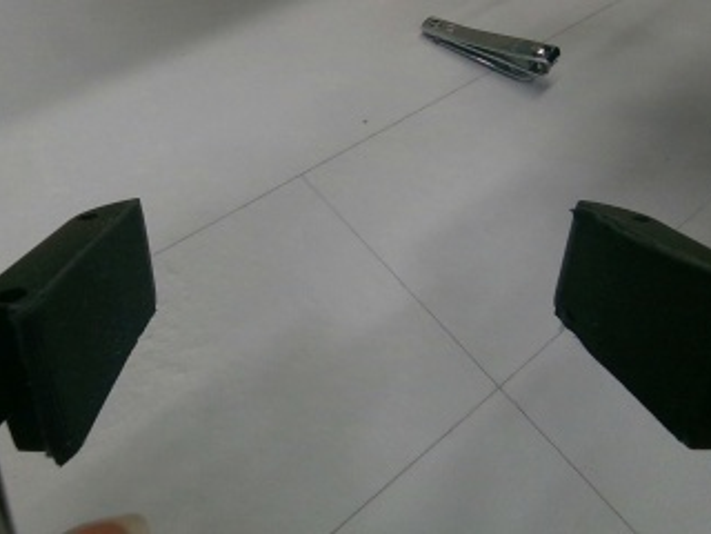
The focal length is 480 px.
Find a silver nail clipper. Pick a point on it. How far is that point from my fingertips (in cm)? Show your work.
Where the fingertips would meet: at (345, 246), depth ≈ 10.8 cm
Silver nail clipper: at (523, 58), depth ≈ 18.7 cm
Ahead = object depth − fingertip depth = 18.7 − 10.8 = 7.9 cm
Right of the fingertips ≈ 7.3 cm
Down from the fingertips ≈ -7.7 cm
Distance = √(ahead² + right² + down²) = √(7.9² + 7.3² + (-7.7)²) = 13.2 cm
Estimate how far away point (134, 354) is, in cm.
13.3
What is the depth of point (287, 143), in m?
0.175
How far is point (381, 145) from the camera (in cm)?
17.6
